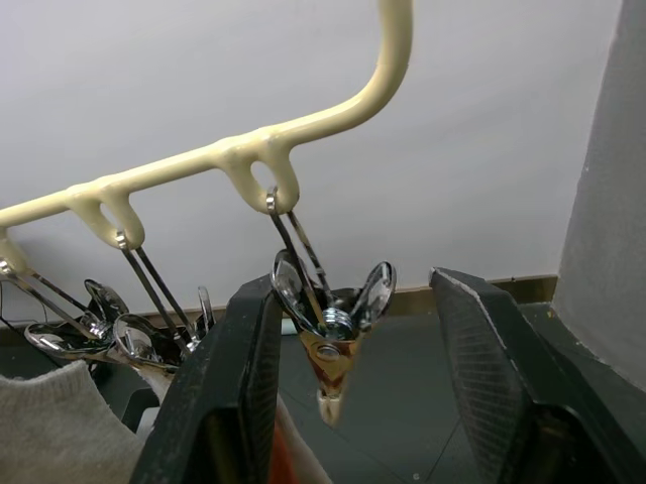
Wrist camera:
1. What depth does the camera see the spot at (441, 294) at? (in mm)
100 mm
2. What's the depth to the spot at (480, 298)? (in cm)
7.8 cm
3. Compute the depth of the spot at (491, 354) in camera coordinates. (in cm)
7.1 cm
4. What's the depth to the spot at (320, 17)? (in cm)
65.0 cm
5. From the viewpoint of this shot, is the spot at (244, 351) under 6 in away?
yes
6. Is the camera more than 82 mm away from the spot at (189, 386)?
no
